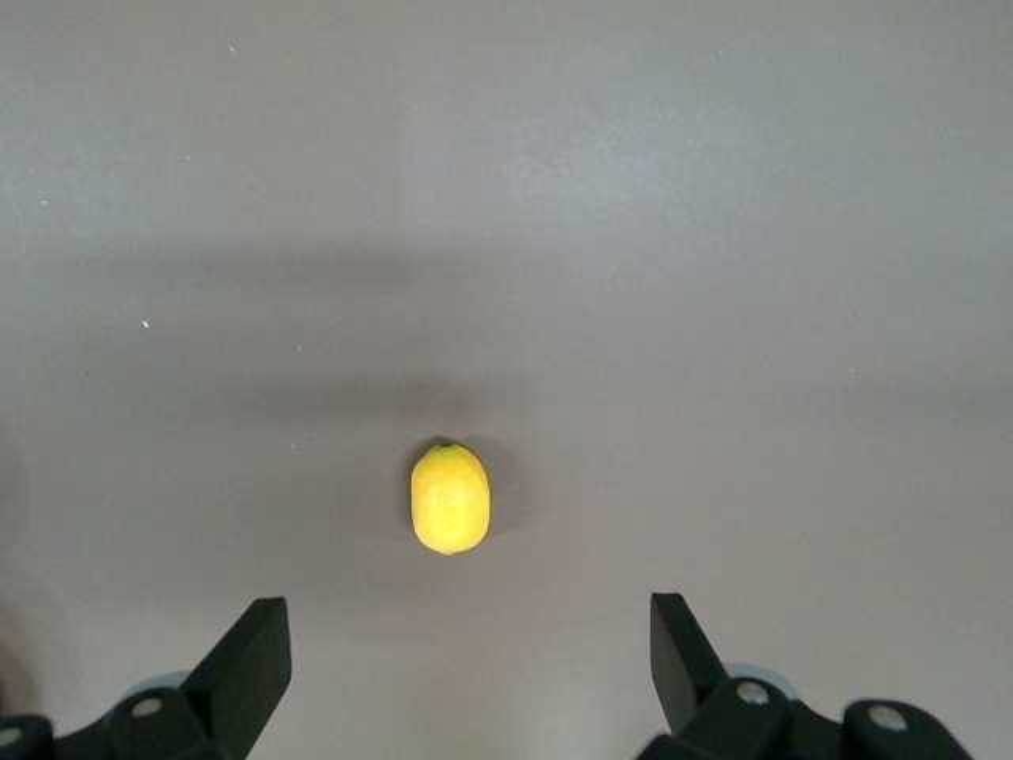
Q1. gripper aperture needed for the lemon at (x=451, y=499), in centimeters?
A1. I'd estimate 5.8 cm.

